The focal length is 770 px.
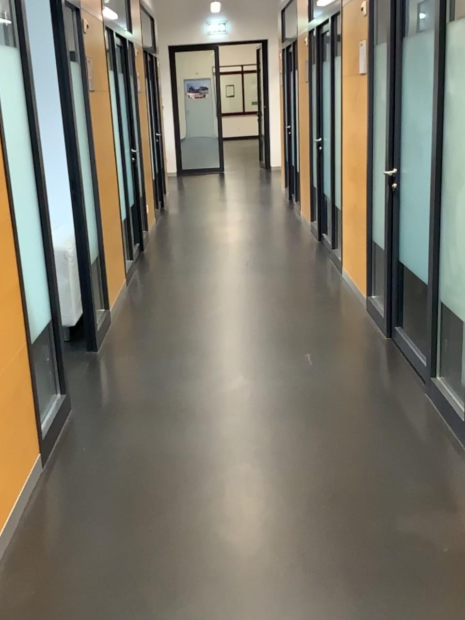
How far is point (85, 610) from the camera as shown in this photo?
2.36 meters

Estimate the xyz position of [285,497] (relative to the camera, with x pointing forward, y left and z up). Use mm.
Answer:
(2974, -204, -721)

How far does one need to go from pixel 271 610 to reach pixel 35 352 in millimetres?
1771

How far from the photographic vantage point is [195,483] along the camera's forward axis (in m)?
3.12

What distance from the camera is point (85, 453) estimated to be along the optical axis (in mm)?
3401

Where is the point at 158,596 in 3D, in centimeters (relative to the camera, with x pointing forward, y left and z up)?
(242, 23, -90)

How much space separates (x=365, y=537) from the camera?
269cm

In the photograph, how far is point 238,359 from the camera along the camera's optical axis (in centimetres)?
450

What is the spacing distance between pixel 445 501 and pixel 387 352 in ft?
5.50

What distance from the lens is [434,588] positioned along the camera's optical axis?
7.89ft

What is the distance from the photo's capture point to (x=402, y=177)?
163 inches

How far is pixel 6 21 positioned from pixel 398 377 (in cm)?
257

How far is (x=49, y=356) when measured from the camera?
3.80 meters

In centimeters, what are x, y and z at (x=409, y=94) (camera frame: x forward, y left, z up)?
(404, -92, 112)

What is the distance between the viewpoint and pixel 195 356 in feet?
15.1
